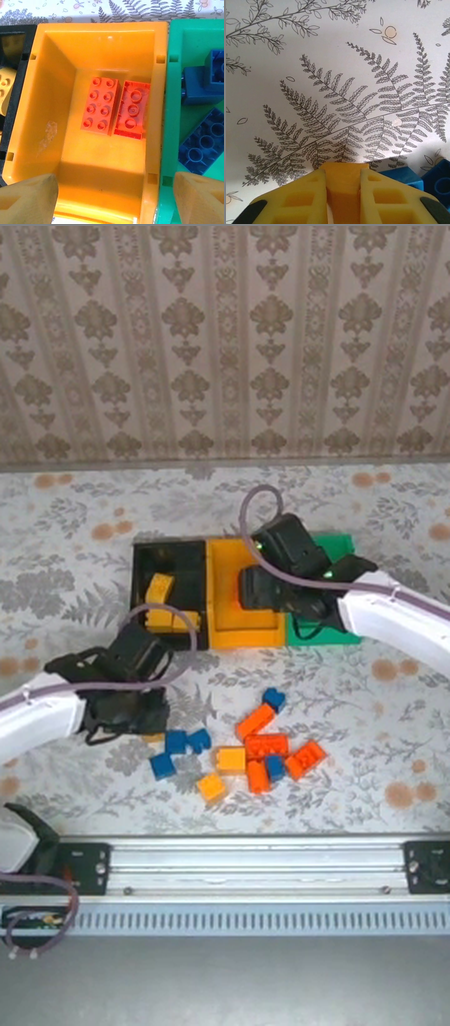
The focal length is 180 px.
[request] Identify the one closer to the camera: the spot at (200, 61) or the spot at (129, 93).
[reply] spot at (200, 61)
[request] What's the straight distance from the spot at (37, 134) over to the spot at (14, 198), in inches? Leave out the unit.
[reply] 4.1
[request] depth of the yellow-orange bin @ (56, 93)
[inches] Leave out the unit.
[reply] 7.6
[request] How much distance separates the camera from the spot at (123, 129), in inches? Leave out the unit.
[reply] 7.8
